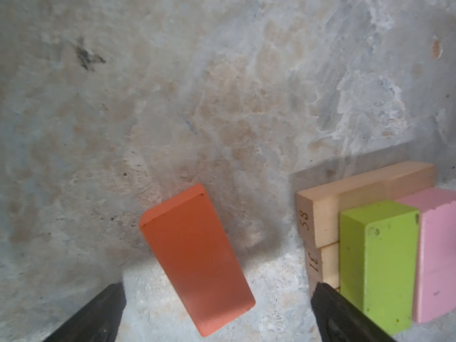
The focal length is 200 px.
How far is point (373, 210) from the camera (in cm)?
9.5
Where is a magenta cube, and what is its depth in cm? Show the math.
Location: (442, 205)
Edges: (432, 188), (448, 311)
Size in pixels = sqrt((448 - 432)**2 + (311 - 188)**2) = 124 px
True size ~ 6.4 cm
Depth = focal length * true size / size in pixels = 200 * 6.4 / 124 = 10.3 cm
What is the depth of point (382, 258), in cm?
9.2
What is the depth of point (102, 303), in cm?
7.6
